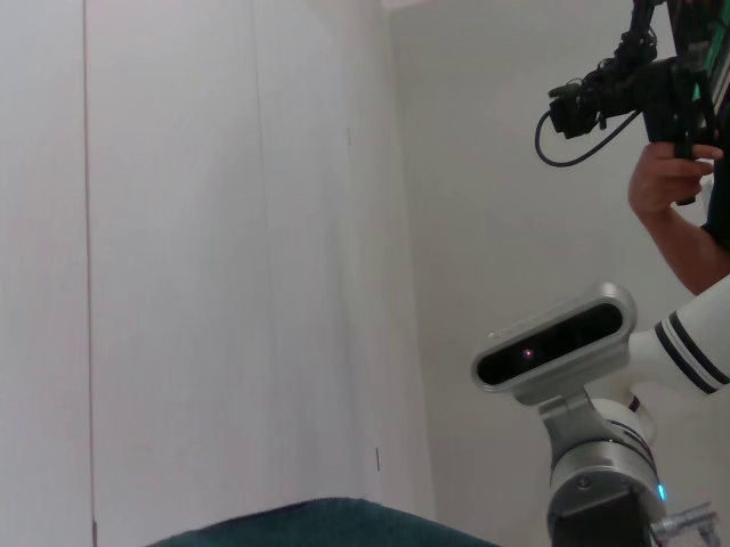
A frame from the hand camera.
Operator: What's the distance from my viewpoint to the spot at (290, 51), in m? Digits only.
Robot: 1.17
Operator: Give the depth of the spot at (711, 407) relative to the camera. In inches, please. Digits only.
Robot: 59
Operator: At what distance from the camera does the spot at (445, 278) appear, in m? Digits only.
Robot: 1.70
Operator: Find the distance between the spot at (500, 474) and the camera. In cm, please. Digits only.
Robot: 160
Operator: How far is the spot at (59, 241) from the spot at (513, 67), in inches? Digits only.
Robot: 54
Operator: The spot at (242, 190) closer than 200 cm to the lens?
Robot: yes
